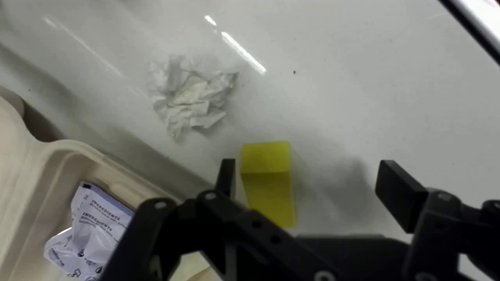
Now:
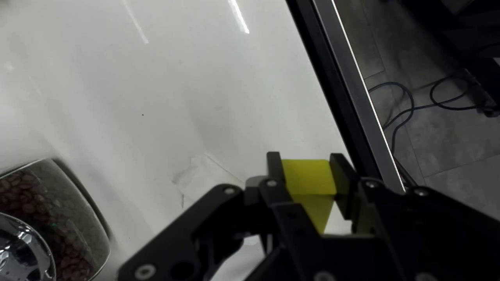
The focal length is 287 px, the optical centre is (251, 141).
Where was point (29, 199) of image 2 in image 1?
out of view
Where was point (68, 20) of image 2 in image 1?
out of view
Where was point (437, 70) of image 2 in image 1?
out of view
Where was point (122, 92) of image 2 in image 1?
out of view
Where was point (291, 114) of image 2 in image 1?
out of view
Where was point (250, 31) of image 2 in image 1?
out of view
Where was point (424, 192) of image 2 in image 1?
on the gripper
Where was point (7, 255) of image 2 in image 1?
out of view
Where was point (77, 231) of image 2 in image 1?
out of view
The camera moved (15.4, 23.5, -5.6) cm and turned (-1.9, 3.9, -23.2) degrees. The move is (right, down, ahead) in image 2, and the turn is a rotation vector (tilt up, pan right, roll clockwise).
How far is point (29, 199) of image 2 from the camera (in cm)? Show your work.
Same point in image 1: out of view, so can't triangulate
Depth by eye ≈ 31.0 cm
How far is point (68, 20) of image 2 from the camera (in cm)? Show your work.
Same point in image 1: out of view, so can't triangulate
Depth by eye ≈ 28.6 cm
